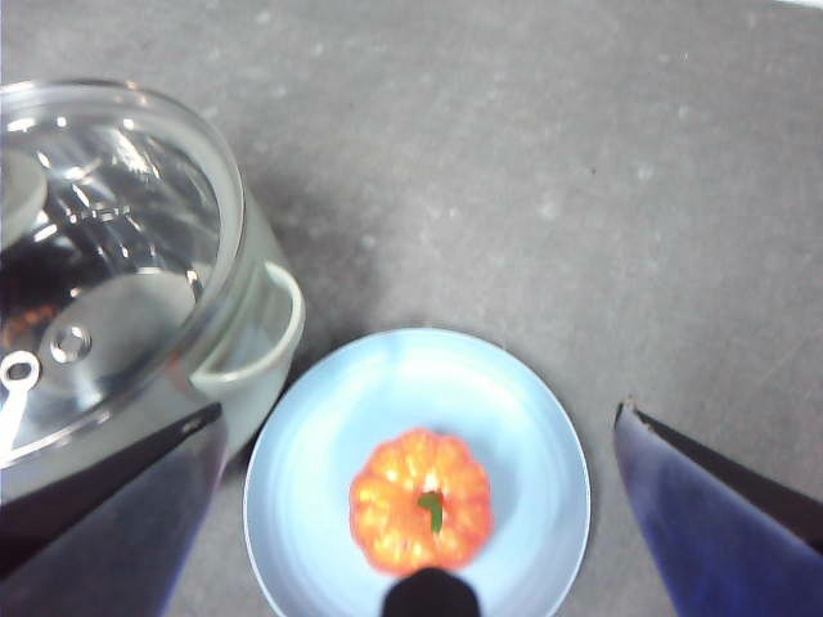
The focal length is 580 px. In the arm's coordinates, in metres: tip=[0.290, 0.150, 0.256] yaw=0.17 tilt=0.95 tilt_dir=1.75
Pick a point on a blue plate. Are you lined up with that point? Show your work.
Blue plate: pixel (395, 382)
Where the gripper would land if lowered straight down: (420, 564)
Error right in the image ~ -0.018 m
Error up in the image ~ 0.118 m
Image right, in the arm's axes = (cos(yaw), sin(yaw)) = (cos(0.17), sin(0.17)) = (0.986, 0.169)
Image up, in the arm's axes = (-sin(yaw), cos(yaw)) = (-0.169, 0.986)
Move = error right * image right + error up * image up = -0.018 * (0.986, 0.169) + 0.118 * (-0.169, 0.986) = (-0.038, 0.113) m
Goal = tip + move = (0.290, 0.150) + (-0.038, 0.113) = (0.252, 0.263) m
Distance to move = sqrt((-0.038)**2 + 0.113**2) = 0.119 m
Lined up (within 0.02 m)? 0.119 >= 0.02, so no
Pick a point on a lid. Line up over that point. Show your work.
Lid: pixel (121, 193)
Where the gripper would land if lowered straight down: (420, 564)
Error right in the image ~ -0.186 m
Error up in the image ~ 0.203 m
Image right, in the arm's axes = (cos(yaw), sin(yaw)) = (cos(0.17), sin(0.17)) = (0.986, 0.169)
Image up, in the arm's axes = (-sin(yaw), cos(yaw)) = (-0.169, 0.986)
Move = error right * image right + error up * image up = -0.186 * (0.986, 0.169) + 0.203 * (-0.169, 0.986) = (-0.218, 0.169) m
Goal = tip + move = (0.290, 0.150) + (-0.218, 0.169) = (0.072, 0.319) m
Distance to move = sqrt((-0.218)**2 + 0.169**2) = 0.276 m
Lined up already (within 0.02 m)? 0.276 >= 0.02, so no
